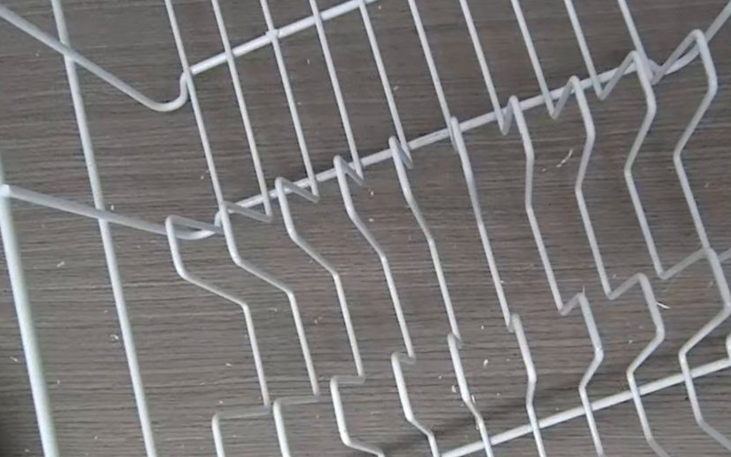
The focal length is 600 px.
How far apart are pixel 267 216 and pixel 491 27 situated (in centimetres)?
15.8

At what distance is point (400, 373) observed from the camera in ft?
1.012

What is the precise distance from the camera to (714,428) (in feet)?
0.878

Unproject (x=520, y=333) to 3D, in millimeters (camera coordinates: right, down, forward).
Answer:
(80, 51, 298)

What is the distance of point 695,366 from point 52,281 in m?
0.362

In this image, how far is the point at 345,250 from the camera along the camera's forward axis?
0.335m

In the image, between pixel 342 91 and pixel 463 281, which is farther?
pixel 342 91

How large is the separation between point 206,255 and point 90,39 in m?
0.149

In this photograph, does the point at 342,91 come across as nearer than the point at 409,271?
No

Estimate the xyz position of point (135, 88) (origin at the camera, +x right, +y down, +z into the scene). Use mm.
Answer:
(-133, -73, 390)

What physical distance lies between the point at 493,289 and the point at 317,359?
0.335ft

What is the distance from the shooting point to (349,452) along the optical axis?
30.9 cm

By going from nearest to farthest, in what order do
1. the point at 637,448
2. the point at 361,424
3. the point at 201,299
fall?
the point at 637,448
the point at 361,424
the point at 201,299

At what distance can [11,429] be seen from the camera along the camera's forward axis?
1.181ft

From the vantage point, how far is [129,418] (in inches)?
13.55

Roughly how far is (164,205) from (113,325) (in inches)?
2.78

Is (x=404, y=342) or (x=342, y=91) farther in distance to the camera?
(x=342, y=91)

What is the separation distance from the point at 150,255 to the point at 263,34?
0.136 m

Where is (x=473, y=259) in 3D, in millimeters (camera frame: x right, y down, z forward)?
(58, 17, 316)

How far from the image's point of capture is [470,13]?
34.7 centimetres

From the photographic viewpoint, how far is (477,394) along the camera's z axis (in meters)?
0.299

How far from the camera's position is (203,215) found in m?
0.361

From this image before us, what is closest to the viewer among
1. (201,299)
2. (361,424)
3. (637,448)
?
(637,448)
